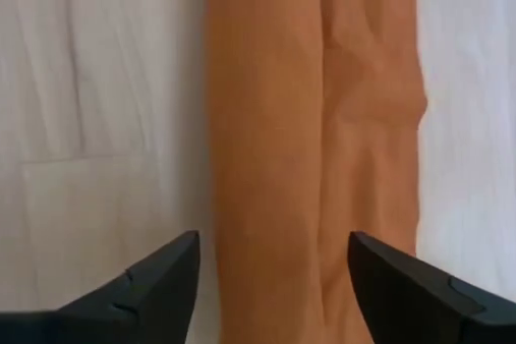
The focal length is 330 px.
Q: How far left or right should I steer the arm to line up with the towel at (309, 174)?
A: Around 15 mm to the right.
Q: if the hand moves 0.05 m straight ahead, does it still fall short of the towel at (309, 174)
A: No.
